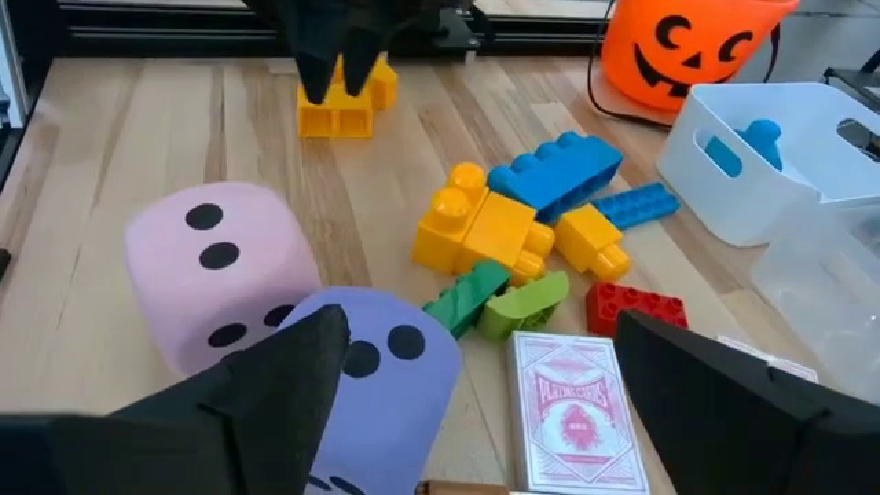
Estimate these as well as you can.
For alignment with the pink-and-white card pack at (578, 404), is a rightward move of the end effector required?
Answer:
Yes.
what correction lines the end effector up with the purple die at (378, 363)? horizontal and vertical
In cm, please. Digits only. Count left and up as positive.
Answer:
(3.6, -5.4)
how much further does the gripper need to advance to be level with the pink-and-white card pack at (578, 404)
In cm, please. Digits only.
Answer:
11.2
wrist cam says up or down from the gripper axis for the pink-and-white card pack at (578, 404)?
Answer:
down
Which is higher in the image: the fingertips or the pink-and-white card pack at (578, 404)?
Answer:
The fingertips.
